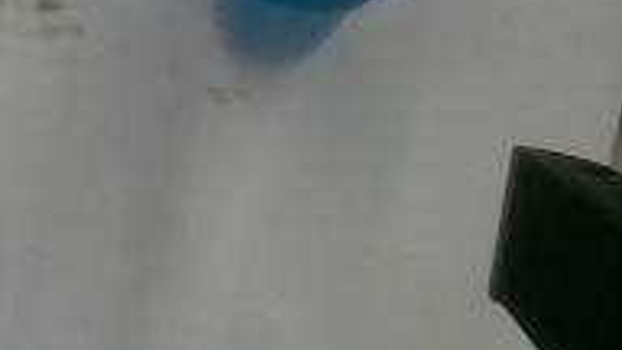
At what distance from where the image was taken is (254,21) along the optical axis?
0.955ft

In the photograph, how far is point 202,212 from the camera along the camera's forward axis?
0.29 meters

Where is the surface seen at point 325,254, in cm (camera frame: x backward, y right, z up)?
(-30.3, 0.5, -3.3)

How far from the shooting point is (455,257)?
1.018ft

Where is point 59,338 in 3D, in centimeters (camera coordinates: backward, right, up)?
(-29.2, -10.9, -7.1)

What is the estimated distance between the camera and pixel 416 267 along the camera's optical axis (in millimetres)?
309

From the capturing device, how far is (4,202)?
0.931ft

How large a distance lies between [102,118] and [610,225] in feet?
0.77

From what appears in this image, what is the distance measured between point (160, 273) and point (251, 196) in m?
0.05

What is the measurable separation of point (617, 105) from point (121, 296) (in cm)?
21.8

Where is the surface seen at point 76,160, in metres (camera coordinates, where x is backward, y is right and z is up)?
(-0.286, -0.099, 0.006)

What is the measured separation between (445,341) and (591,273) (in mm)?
230

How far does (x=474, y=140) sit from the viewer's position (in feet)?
1.01

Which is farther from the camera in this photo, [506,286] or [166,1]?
[166,1]

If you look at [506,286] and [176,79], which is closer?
[506,286]

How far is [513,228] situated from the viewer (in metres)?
0.10

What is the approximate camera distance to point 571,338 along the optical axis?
0.311ft

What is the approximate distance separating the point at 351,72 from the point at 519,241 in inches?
7.91

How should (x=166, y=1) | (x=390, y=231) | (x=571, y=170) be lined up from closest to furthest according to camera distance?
(x=571, y=170) → (x=166, y=1) → (x=390, y=231)

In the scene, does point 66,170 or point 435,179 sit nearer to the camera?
point 66,170

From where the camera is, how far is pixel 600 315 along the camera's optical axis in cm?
9.0

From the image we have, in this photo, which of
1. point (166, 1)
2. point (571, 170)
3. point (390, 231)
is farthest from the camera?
point (390, 231)

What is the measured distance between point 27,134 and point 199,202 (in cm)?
7.9
